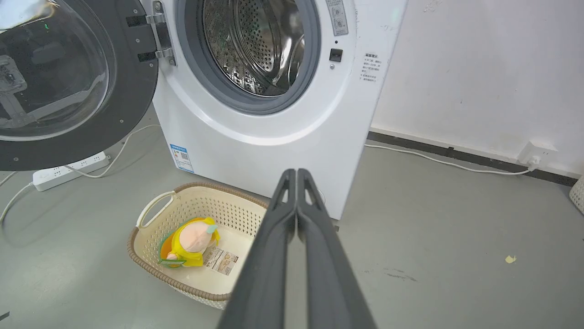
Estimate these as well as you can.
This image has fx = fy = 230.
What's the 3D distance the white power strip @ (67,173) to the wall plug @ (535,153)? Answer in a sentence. The segment joining the white power strip @ (67,173) and the wall plug @ (535,153) has a length of 69.8 inches.
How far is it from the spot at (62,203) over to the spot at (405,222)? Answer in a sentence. Going straight from the spot at (62,203) to the spot at (405,222) covers 45.1 inches.
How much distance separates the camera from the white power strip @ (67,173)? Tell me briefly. The white power strip @ (67,173) sits 31.1 inches from the camera.
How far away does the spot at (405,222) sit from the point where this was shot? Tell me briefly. The spot at (405,222) is at a depth of 28.6 inches.
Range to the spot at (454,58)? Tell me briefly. The scene depth at the spot at (454,58) is 30.8 inches.
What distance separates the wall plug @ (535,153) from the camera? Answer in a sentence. The image puts the wall plug @ (535,153) at a depth of 32.5 inches.
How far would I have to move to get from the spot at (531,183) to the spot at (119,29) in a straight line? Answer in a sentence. A string stretched from the spot at (531,183) to the spot at (119,29) would measure 57.8 inches.
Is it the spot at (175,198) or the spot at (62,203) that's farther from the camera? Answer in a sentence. When the spot at (175,198) and the spot at (62,203) are compared by camera distance, the farther is the spot at (62,203).
